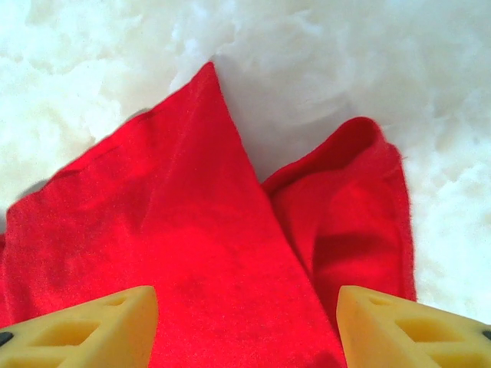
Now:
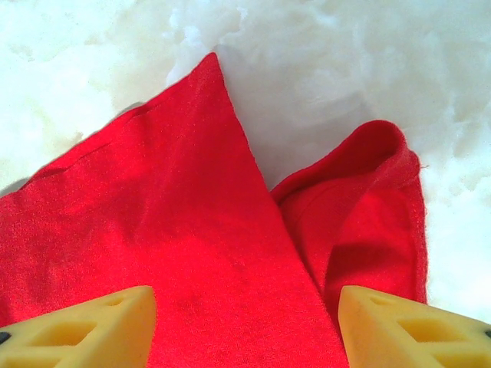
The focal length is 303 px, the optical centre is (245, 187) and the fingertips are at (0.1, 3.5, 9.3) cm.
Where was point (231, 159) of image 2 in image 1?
[225, 156]
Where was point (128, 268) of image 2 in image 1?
[135, 256]
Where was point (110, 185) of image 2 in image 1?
[119, 183]
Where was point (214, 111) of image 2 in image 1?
[211, 114]
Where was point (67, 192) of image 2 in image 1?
[82, 190]
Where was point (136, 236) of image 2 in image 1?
[141, 227]
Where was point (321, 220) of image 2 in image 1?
[307, 208]
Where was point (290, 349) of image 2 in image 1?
[282, 328]
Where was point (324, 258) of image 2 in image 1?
[310, 243]
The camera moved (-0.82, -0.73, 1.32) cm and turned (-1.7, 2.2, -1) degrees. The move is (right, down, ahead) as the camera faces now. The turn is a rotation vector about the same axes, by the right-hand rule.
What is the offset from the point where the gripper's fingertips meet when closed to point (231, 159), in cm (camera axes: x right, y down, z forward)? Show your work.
Match in image 1: (225, 156)
Lens distortion: small
Without the rotation = (225, 156) rotated by (1.7, -2.2, 1) degrees = (214, 146)
Parallax in x = 214 − 231 = -17 px
Pixels from centre = 214 − 245 = -31 px
Depth = (focal length × move right − pixels from centre × move ahead) ÷ parallax = (303 × (-0.82) − (-31) × 1.32) ÷ (-17) = (-248.46 − (-40.92)) ÷ (-17) = -207.54 ÷ (-17) = 12.2 cm
Right of the camera = (x − centre x) × depth ÷ focal length = (231 − 245) × 12.2 ÷ 303 = -0.6 cm
Down from the camera = (y − centre y) × depth ÷ focal length = (159 − 187) × 12.2 ÷ 303 = -1.1 cm
Offset = (right, down, depth) − fingertips = (-0.6, -1.1, 12.2) − (0.1, 3.5, 9.3) = (-0.7, -4.6, 2.9) cm
Would the fingertips close on that exact spot? no
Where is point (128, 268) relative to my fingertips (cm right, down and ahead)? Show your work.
Match in image 1: (135, 256)
Lens distortion: small
Without the rotation = (135, 256) rotated by (1.7, -2.2, 1) degrees = (121, 246)
Parallax in y = 246 − 268 = -22 px
Pixels from centre = 246 − 187 = 59 px
Depth = (focal length × move down − pixels from centre × move ahead) ÷ parallax = (303 × (-0.73) − 59 × 1.32) ÷ (-22) = (-221.19 − 77.88) ÷ (-22) = -299.07 ÷ (-22) = 13.6 cm
Right of the camera = (x − centre x) × depth ÷ focal length = (128 − 245) × 13.6 ÷ 303 = -5.3 cm
Down from the camera = (y − centre y) × depth ÷ focal length = (268 − 187) × 13.6 ÷ 303 = 3.6 cm
Offset = (right, down, depth) − fingertips = (-5.3, 3.6, 13.6) − (0.1, 3.5, 9.3) = (-5.4, 0.1, 4.3) cm
Would the fingertips close on that exact spot? no
